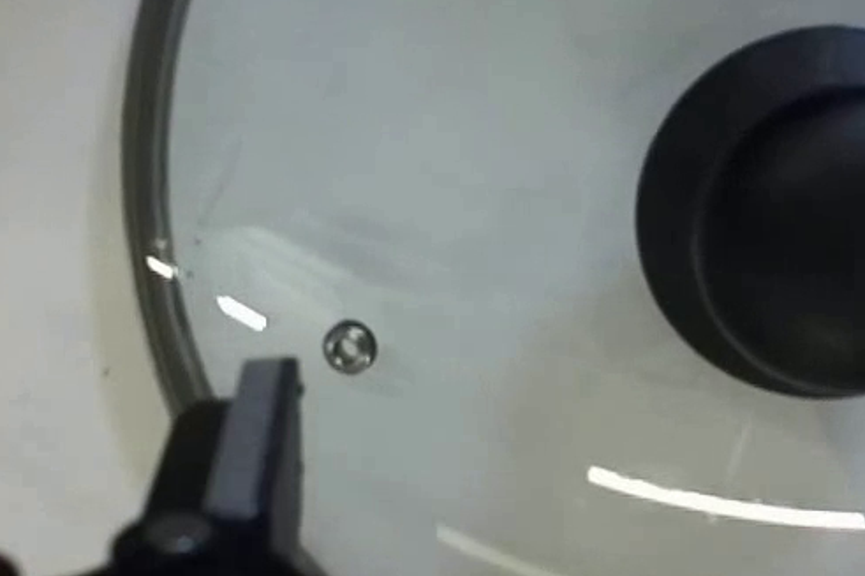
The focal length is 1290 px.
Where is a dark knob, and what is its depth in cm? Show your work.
Pixel: (830, 182)
Edges: (832, 27), (832, 397)
Span in pixels = 397 − 27 = 370 px
True span ≈ 5.9 cm
Distance = focal length × true span ÷ span in pixels = 1290 × 5.9 ÷ 370 = 20.6 cm
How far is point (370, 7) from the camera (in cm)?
24.7
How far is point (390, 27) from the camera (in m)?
0.248
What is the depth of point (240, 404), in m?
0.145
